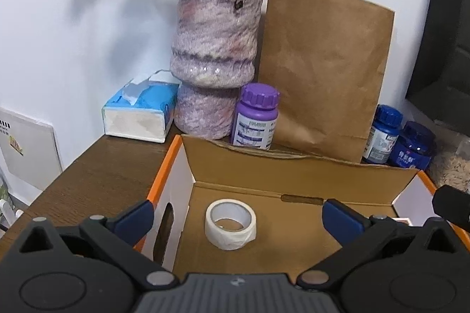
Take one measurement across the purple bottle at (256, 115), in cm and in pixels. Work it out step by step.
Real span ≈ 6.2 cm
Edge pixels: (235, 112), (277, 119)
Span in the image = √((277 - 235)² + (119 - 112)²) = 43 px
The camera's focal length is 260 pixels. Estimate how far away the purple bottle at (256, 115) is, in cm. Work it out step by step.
Depth = focal length × real span / span in the image = 260 × 6.2 / 43 = 37.5 cm
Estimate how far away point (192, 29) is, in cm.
33.6
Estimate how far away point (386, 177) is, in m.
0.31
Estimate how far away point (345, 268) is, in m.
0.06
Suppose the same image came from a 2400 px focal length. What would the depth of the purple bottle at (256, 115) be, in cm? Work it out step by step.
Depth = focal length × real span / span in the image = 2400 × 6.2 / 43 = 346.0 cm
